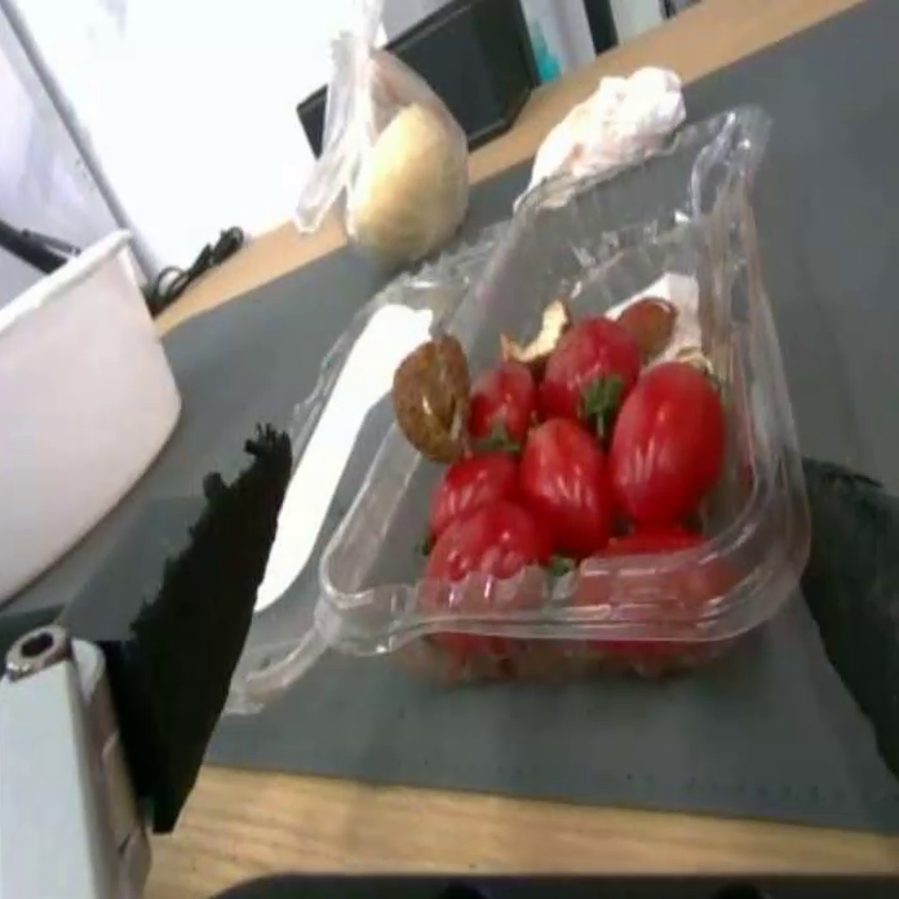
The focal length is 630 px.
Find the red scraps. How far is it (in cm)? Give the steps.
Position in the image: (574, 465)
Edges: (520, 494), (610, 483)
Size in pixels = √((610 - 520)² + (494 - 483)²) = 91 px
Actual size ≈ 2.2 cm
Depth = focal length · actual size / size in pixels = 630 · 2.2 / 91 = 15.2 cm
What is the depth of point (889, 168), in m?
0.233
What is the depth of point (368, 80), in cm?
38.5
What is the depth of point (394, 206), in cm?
39.3
